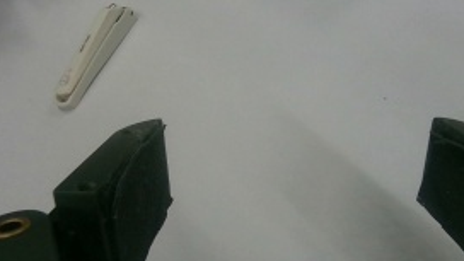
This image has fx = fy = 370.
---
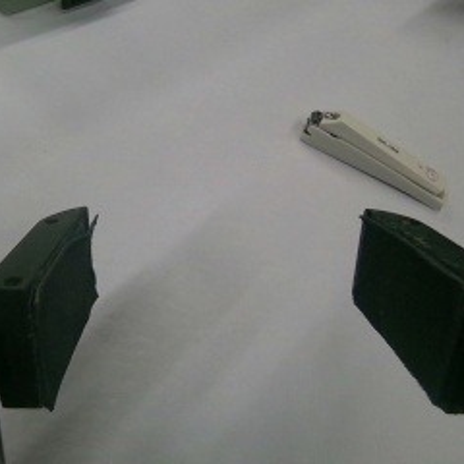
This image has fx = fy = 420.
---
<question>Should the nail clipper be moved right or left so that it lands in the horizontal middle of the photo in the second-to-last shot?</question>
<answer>right</answer>
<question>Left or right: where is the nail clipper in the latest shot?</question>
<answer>right</answer>
